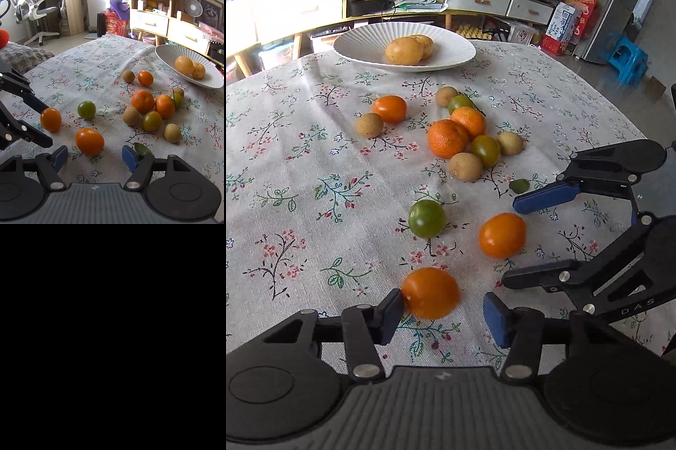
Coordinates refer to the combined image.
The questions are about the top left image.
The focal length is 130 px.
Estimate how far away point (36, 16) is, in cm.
108.3
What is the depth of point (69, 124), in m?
0.20
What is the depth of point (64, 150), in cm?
12.4
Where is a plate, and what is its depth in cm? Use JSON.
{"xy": [165, 52], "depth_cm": 28.9}
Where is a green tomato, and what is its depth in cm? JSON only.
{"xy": [86, 109], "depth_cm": 18.7}
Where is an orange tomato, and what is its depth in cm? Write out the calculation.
Position in the image: (89, 141)
Endpoints: (82, 152), (95, 130)
Apparent size = sqrt((95 - 82)**2 + (152 - 130)**2) = 26 px
True size ~ 3.1 cm
Distance from the camera = focal length * true size / apparent size = 130 * 3.1 / 26 = 15.5 cm
